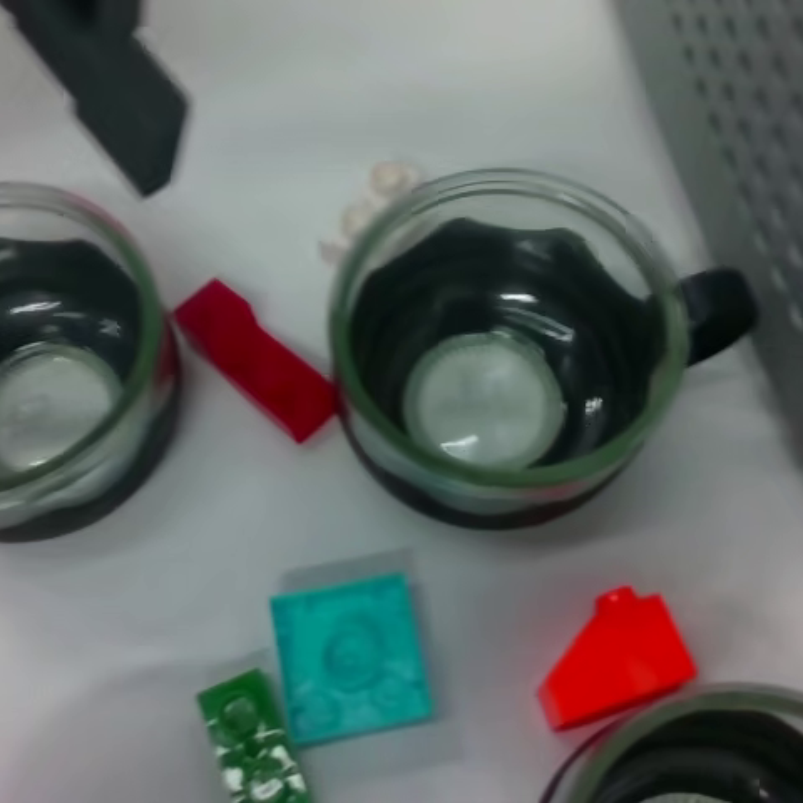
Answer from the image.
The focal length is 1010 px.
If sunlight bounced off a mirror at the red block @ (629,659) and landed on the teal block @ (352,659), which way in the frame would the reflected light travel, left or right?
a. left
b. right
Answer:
a
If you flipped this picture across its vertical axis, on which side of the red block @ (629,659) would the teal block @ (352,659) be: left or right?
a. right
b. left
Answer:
a
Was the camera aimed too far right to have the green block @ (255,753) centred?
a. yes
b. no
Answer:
a
